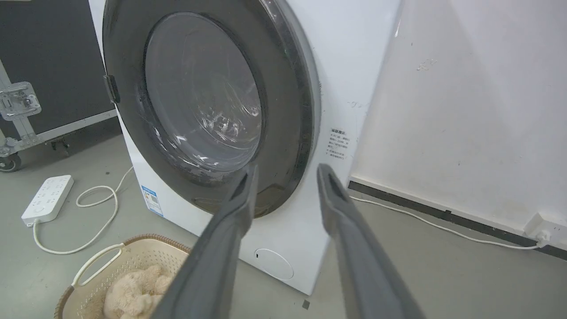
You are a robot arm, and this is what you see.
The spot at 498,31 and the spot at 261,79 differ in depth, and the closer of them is the spot at 261,79.
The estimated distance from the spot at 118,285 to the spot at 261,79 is 0.528 meters.
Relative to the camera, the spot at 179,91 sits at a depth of 0.488 meters.
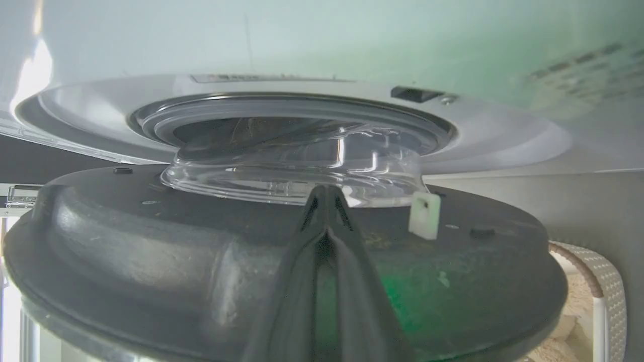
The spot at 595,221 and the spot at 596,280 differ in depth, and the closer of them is the spot at 596,280.
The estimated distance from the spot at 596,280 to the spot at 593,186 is 0.170 meters.
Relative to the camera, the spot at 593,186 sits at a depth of 0.366 meters.
